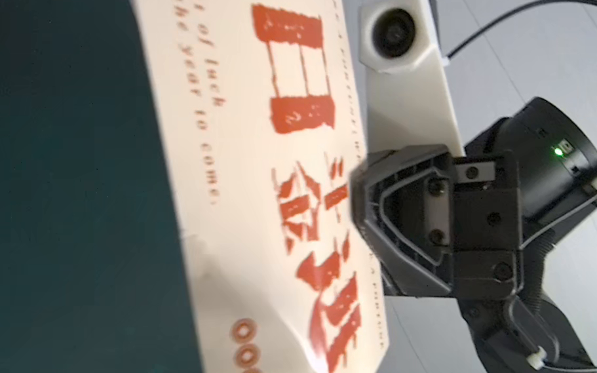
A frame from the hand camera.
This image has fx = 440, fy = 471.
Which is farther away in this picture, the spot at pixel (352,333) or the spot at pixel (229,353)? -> spot at pixel (352,333)
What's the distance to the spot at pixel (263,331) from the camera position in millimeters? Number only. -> 118
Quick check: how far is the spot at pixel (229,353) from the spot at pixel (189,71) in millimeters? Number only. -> 66
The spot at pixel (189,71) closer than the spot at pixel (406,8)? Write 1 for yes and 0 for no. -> 1
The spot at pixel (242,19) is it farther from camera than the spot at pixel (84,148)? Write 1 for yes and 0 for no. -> 0
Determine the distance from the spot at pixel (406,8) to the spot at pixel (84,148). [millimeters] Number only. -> 337
